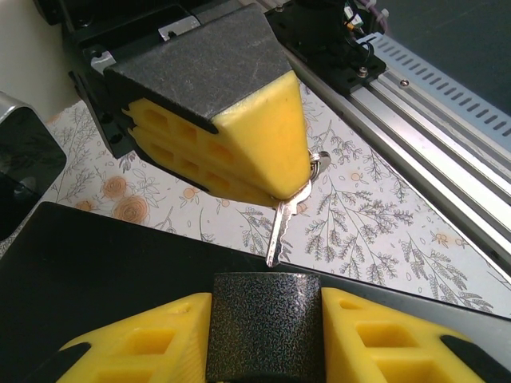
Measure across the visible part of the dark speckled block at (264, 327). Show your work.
Physical size ≈ 3.0 cm
Opposite edges: (210, 327), (322, 327)
Size in the image = 322 - 210 = 112 px
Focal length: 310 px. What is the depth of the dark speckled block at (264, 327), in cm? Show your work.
Distance from the camera = focal length · physical size / size in the image = 310 · 3.0 / 112 = 8.3 cm
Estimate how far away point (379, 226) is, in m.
0.291
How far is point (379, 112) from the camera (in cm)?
35.9
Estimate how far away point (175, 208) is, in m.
0.325
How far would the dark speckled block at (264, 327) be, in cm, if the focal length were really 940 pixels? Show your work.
Distance from the camera = focal length · physical size / size in the image = 940 · 3.0 / 112 = 25.2 cm
